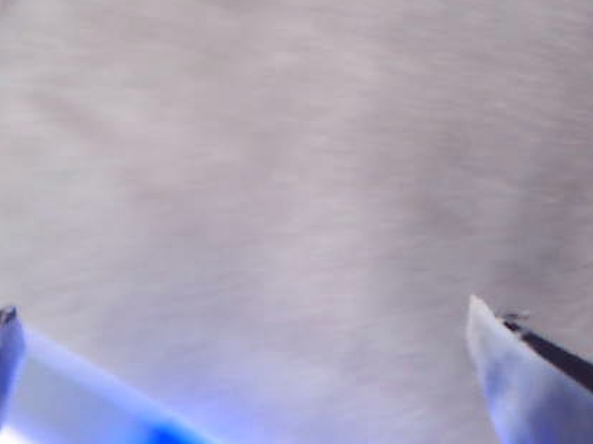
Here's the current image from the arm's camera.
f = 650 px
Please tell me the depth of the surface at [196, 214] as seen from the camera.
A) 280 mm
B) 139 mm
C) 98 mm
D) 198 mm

A) 280 mm

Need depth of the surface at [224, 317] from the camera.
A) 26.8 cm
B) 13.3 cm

A) 26.8 cm

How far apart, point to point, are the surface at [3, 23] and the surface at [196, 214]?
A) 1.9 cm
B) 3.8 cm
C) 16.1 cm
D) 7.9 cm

C) 16.1 cm

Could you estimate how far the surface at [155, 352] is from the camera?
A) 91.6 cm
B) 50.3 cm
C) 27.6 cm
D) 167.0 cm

C) 27.6 cm

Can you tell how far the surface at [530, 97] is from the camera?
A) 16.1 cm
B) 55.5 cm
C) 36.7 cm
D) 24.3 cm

D) 24.3 cm

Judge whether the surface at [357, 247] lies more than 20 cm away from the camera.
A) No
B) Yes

B) Yes

